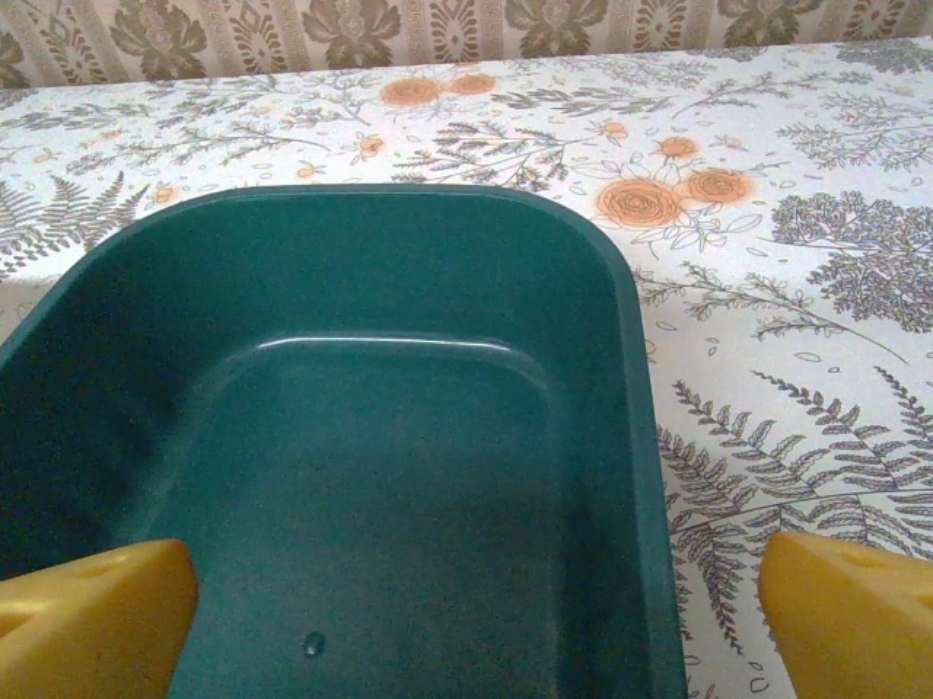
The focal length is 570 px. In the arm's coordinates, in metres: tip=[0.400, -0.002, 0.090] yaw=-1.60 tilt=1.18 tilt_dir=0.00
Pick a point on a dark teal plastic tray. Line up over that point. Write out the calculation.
Dark teal plastic tray: at (583, 408)
Spot straight below the gripper: (496, 672)
Gap right in the image: about 0.030 m
Gap up in the image: about 0.067 m
Image right, in the arm's axes = (cos(yaw), sin(yaw)) = (cos(-1.60), sin(-1.60)) = (-0.029, -1.000)
Image up, in the arm's axes = (-sin(yaw), cos(yaw)) = (1.000, -0.029)
Move = gap right * image right + gap up * image up = 0.030 * (-0.029, -1.000) + 0.067 * (1.000, -0.029) = (0.066, -0.032) m
New position = tip + move = (0.400, -0.002) + (0.066, -0.032) = (0.466, -0.034) m
Distance to move = sqrt(0.066^2 + (-0.032)^2) = 0.073 m
Lined up before moving (within 0.02 m)? 0.073 >= 0.02, so no
